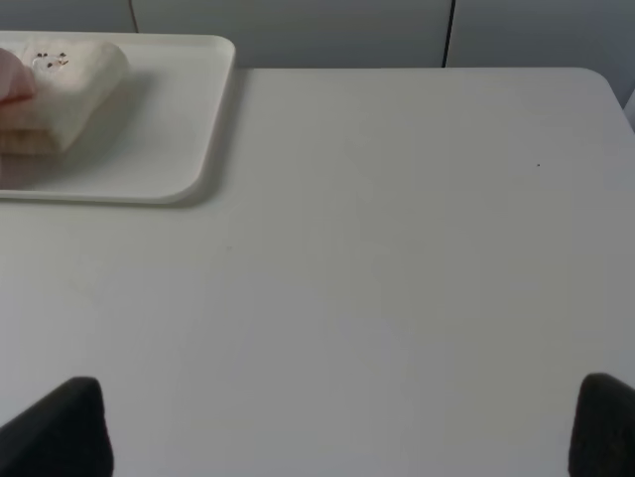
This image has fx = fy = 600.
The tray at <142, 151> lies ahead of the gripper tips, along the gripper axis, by 41.8 centimeters.
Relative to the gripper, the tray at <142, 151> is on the left.
